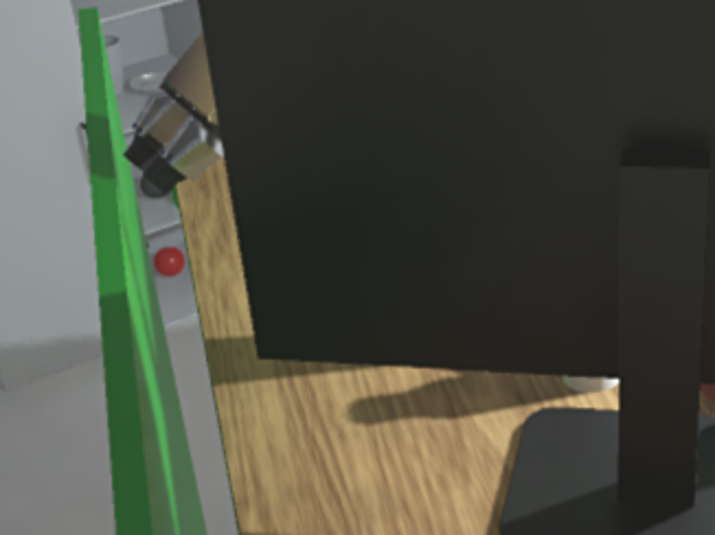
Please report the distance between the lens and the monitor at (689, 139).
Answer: 886 millimetres.
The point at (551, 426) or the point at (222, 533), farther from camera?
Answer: The point at (222, 533).
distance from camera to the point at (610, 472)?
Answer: 1043 millimetres.
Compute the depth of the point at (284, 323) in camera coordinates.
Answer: 1035 millimetres.
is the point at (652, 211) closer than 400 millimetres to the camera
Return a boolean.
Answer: False
